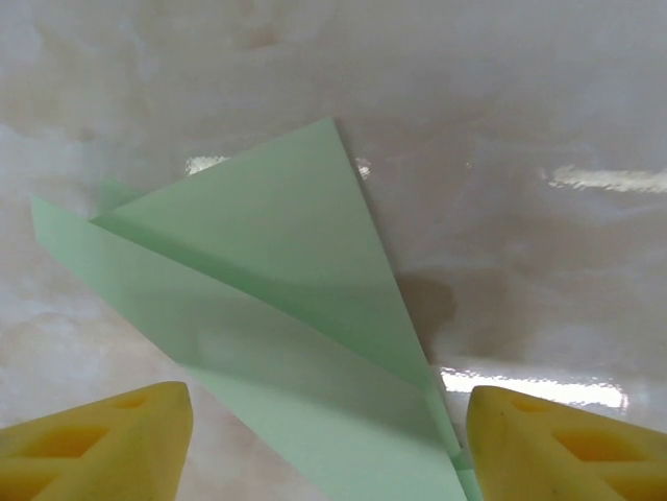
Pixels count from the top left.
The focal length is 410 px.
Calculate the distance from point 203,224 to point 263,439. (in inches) 3
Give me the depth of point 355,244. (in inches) 4
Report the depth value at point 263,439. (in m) 0.13
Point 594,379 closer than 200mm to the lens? yes
